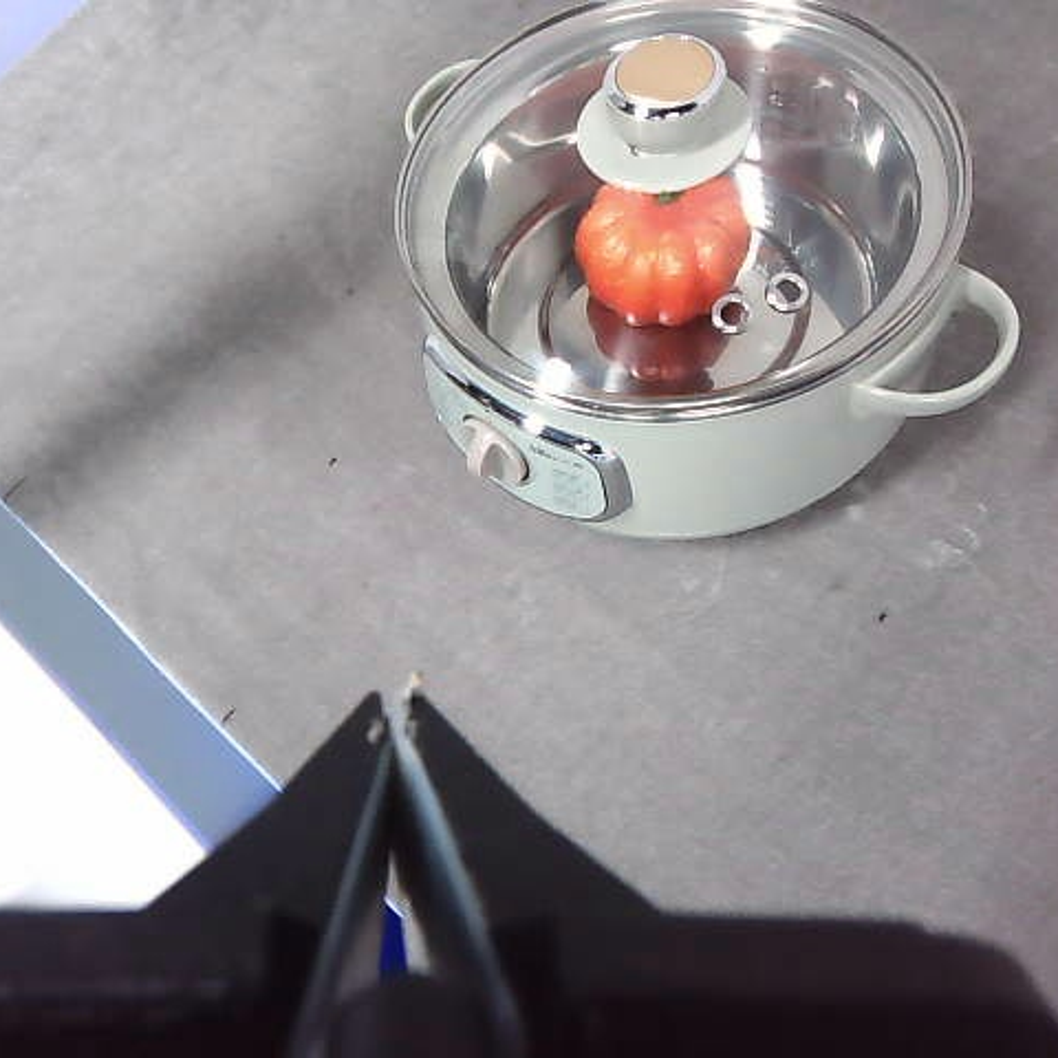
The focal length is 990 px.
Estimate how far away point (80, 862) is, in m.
0.513
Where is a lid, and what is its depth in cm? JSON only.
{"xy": [818, 133], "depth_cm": 46.9}
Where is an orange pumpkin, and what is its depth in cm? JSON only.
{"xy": [664, 247], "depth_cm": 45.9}
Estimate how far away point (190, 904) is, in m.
0.079
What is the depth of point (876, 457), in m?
0.506
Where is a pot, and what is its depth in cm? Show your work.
Position in the image: (664, 472)
Endpoints: (425, 338), (970, 177)
Apparent span = sqrt((970 - 425)**2 + (338 - 177)**2) = 568 px
True span ~ 22.9 cm
Depth = focal length * true span / apparent span = 990 * 22.9 / 568 = 39.9 cm
